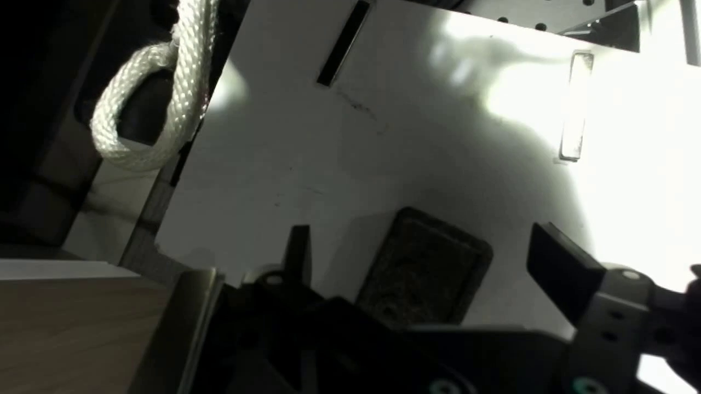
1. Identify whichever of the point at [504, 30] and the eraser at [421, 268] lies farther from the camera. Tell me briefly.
That's the point at [504, 30].
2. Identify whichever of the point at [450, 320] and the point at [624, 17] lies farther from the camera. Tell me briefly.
That's the point at [624, 17].
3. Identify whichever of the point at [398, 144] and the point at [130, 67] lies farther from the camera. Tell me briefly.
That's the point at [130, 67].
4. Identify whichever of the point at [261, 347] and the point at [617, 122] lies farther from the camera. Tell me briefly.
That's the point at [617, 122].
